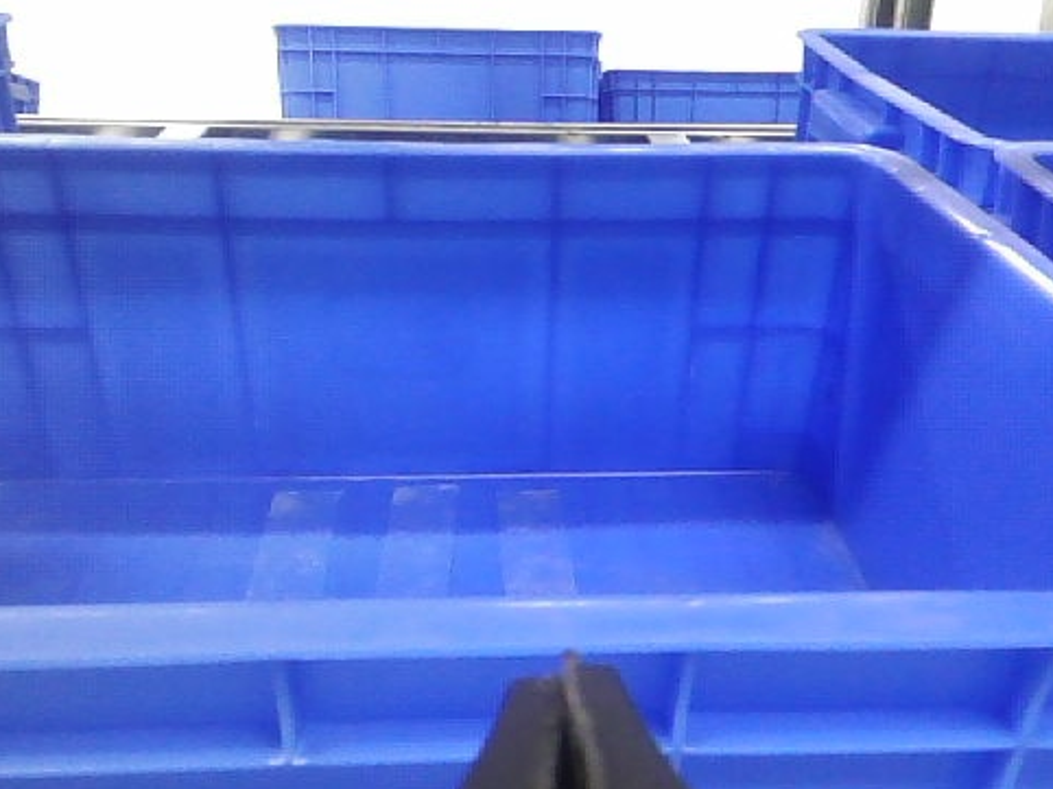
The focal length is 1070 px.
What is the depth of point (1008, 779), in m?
0.206
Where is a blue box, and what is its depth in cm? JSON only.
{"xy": [339, 71], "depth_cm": 147.8}
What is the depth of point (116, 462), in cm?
50.7
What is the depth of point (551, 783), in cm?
8.9
